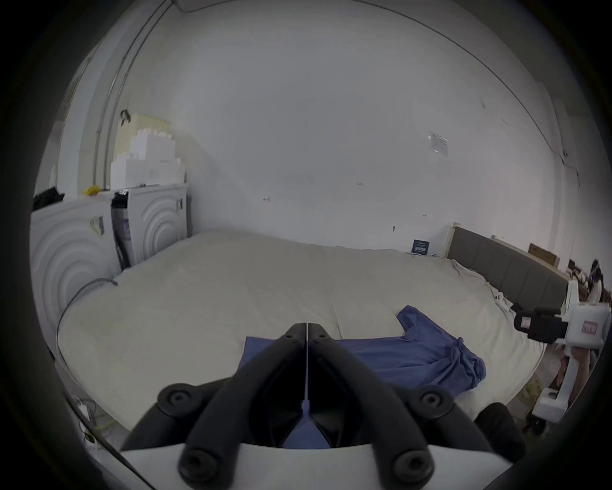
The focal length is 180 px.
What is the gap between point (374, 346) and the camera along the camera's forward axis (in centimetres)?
41.3

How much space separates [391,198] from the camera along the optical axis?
1.253 metres

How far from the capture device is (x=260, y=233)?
1318 millimetres

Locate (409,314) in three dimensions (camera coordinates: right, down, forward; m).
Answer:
(0.356, 0.239, 0.532)

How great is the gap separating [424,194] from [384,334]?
1262 millimetres

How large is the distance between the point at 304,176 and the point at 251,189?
384 millimetres

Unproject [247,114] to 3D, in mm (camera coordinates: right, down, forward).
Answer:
(-430, -955, 1045)

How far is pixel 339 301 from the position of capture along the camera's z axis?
61.2 cm

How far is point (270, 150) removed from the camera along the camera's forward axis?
1142mm

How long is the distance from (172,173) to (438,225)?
2.115 meters

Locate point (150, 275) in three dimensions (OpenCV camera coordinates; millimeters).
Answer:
(-617, 118, 535)

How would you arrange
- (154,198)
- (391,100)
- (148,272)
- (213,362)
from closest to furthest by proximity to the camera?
(213,362)
(148,272)
(154,198)
(391,100)

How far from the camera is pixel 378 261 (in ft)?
3.475

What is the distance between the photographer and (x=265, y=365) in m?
0.063

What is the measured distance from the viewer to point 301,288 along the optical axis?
0.663m

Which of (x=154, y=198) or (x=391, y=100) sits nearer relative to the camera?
(x=154, y=198)

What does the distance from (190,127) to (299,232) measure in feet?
4.089

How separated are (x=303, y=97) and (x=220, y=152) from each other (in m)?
0.731

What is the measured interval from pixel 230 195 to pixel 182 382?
1227 millimetres

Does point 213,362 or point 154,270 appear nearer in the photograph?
point 213,362

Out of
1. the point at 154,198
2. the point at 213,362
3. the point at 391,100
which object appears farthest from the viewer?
the point at 391,100

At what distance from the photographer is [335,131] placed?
1.105 m

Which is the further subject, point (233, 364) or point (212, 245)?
point (212, 245)
